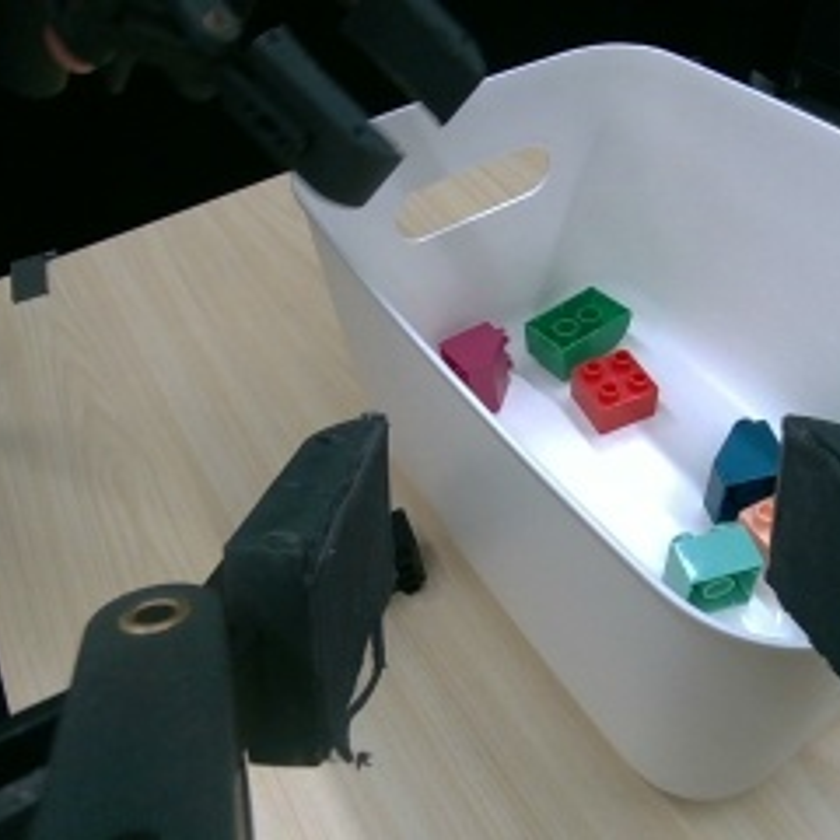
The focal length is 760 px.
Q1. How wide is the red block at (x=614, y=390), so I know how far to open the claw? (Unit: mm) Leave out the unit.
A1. 36

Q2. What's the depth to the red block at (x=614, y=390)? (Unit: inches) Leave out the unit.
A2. 14.6

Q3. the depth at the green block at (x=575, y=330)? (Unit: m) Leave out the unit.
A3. 0.394

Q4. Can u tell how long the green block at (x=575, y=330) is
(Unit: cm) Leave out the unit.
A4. 5.2

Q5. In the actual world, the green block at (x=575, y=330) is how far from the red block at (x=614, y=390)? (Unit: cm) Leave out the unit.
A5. 4.3

